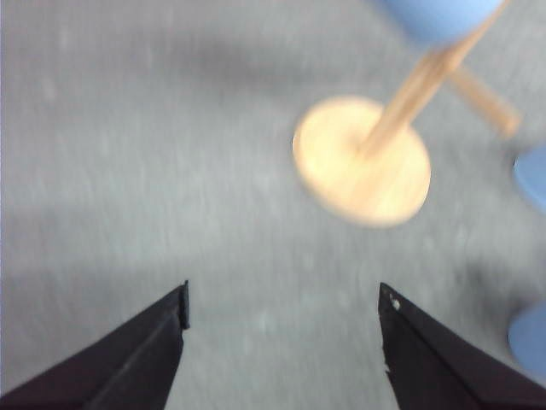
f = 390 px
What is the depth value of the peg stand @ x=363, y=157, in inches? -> 15.8 in
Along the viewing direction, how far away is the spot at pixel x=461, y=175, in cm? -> 44.5 cm
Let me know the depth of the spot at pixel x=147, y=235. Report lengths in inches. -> 12.5 in
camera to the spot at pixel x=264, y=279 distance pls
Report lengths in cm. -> 32.4 cm
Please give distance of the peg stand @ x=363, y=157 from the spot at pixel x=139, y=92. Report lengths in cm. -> 23.3 cm
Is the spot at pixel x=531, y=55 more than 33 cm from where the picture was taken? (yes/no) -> yes
